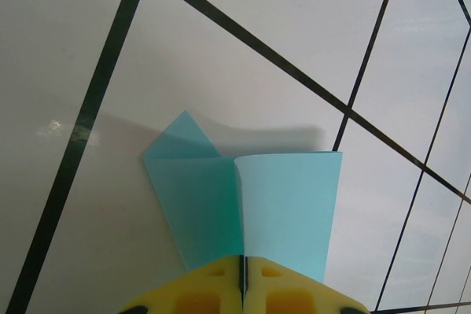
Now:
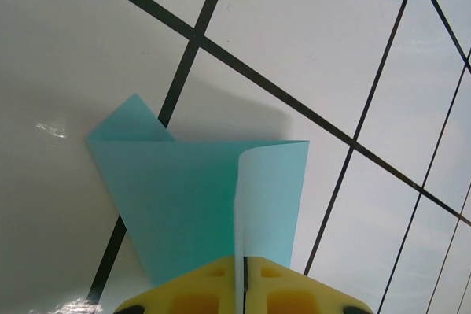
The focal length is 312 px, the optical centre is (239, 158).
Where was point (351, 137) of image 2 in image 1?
[345, 104]
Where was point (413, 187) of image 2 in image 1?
[415, 164]
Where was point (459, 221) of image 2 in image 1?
[463, 201]
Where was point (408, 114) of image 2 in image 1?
[409, 82]
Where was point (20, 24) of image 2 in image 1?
out of view
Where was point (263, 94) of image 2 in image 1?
[236, 48]
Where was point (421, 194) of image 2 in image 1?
[424, 172]
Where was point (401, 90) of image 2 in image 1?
[401, 54]
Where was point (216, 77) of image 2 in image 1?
[173, 23]
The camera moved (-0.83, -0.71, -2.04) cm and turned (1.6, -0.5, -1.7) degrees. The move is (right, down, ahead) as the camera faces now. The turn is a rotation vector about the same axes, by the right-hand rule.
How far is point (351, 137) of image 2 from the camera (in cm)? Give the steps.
Match in image 1: (345, 104)
Lens distortion: small
With the camera's turn undone = (345, 104) rotated by (-1.6, 0.5, 1.7) degrees = (349, 116)
Disparity in y = 116 - 137 = -21 px
Pixels from centre = 116 - 158 = -42 px
Depth = (focal length · move down - pixels from centre · move ahead) / disparity = (312 · (-0.71) - (-42) · (-2.04)) / (-21) = (-221.52 - 85.68) / (-21) = -307.2 / (-21) = 14.6 cm
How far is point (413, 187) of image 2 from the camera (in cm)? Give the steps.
Match in image 1: (415, 164)
Lens distortion: small
With the camera's turn undone = (415, 164) rotated by (-1.6, 0.5, 1.7) degrees = (418, 178)
Disparity in y = 178 - 187 = -9 px, too small to triangulate
Estimated depth ≈ 21.3 cm
